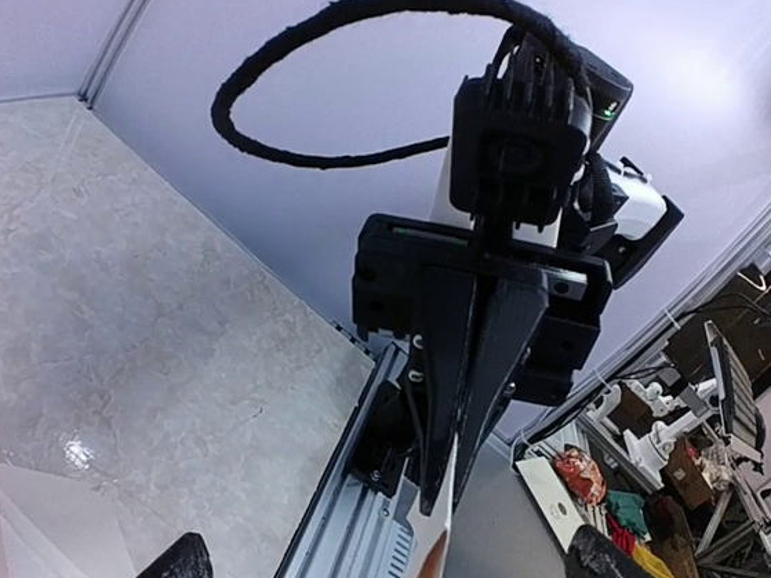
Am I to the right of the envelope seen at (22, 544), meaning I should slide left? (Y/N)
Y
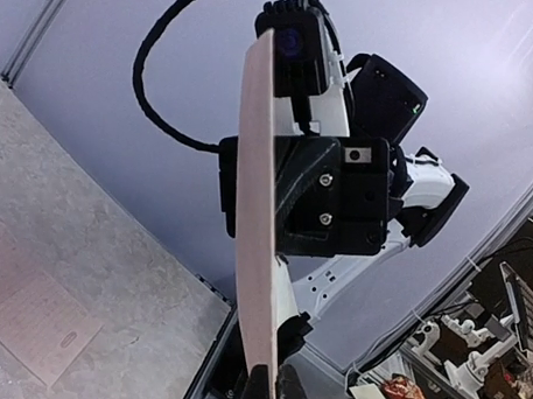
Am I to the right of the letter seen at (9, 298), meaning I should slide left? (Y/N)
Y
